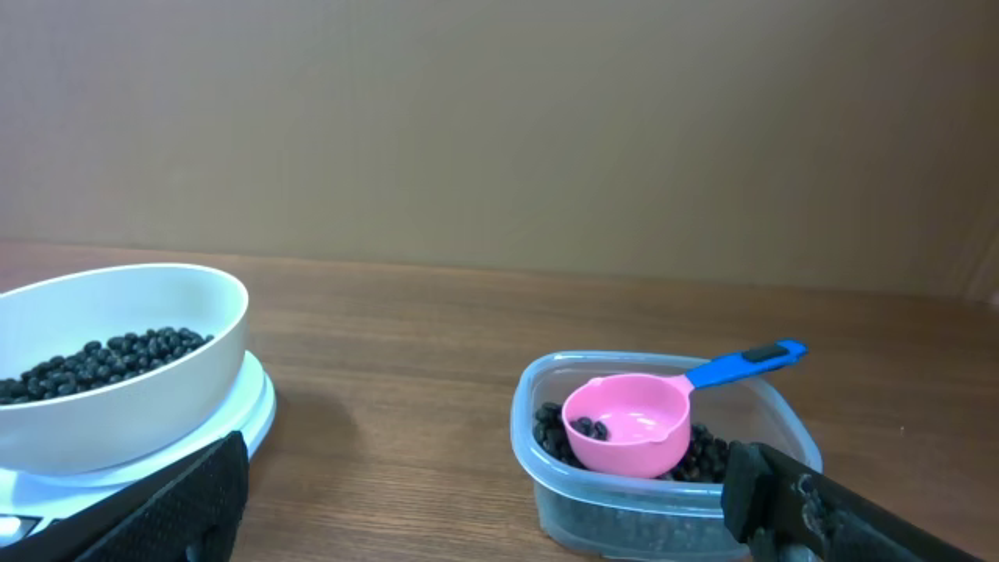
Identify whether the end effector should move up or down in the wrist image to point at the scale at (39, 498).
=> down
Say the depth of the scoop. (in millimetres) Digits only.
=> 323
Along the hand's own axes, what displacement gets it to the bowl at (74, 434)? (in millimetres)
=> left: 209, down: 102 and forward: 121
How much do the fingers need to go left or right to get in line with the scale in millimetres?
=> left: 251
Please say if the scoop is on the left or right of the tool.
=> right
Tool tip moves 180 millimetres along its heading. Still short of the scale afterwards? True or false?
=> False
